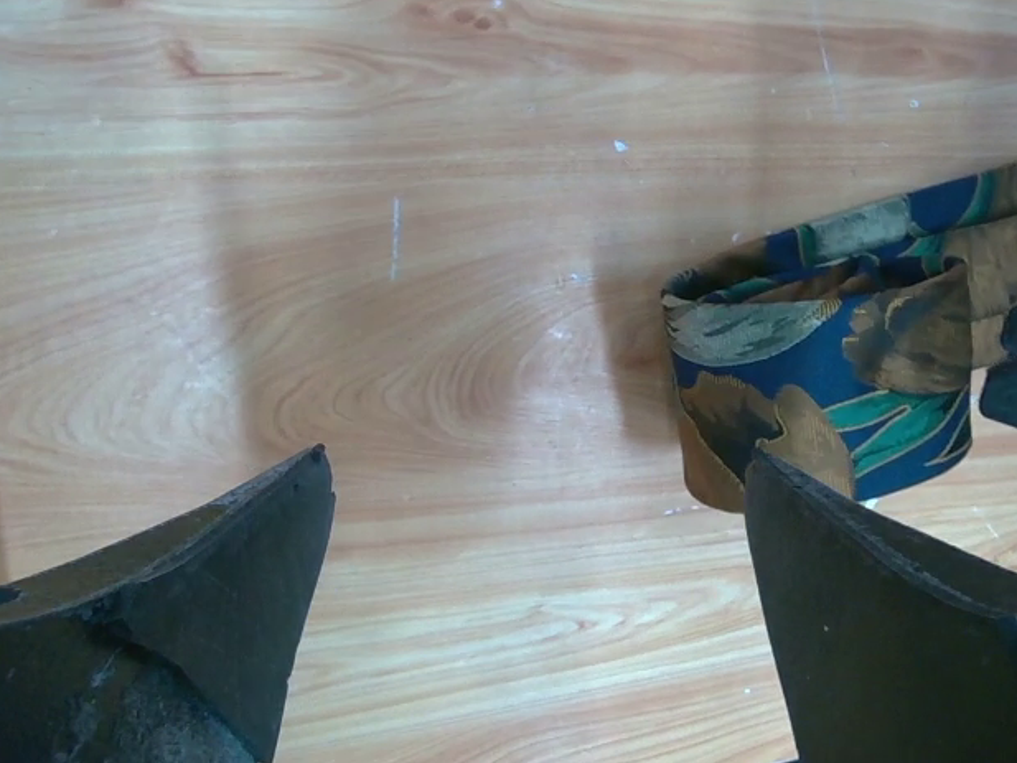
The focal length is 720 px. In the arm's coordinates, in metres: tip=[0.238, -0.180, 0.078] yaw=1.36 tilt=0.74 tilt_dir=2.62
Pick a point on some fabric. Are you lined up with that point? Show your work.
Fabric: at (836, 323)
Spot straight below the gripper: (477, 398)
Offset right in the picture: about 0.076 m
Offset up in the picture: about 0.028 m
Picture right, in the arm's axes = (cos(yaw), sin(yaw)) = (cos(1.36), sin(1.36)) = (0.209, 0.978)
Picture up, in the arm's axes = (-sin(yaw), cos(yaw)) = (-0.978, 0.209)
Move = offset right * picture right + offset up * picture up = 0.076 * (0.209, 0.978) + 0.028 * (-0.978, 0.209) = (-0.011, 0.080) m
New position = tip + move = (0.238, -0.180) + (-0.011, 0.080) = (0.227, -0.100) m
Distance to move = sqrt((-0.011)^2 + 0.080^2) = 0.081 m
Lined up (within 0.02 m)? 0.081 >= 0.02, so no
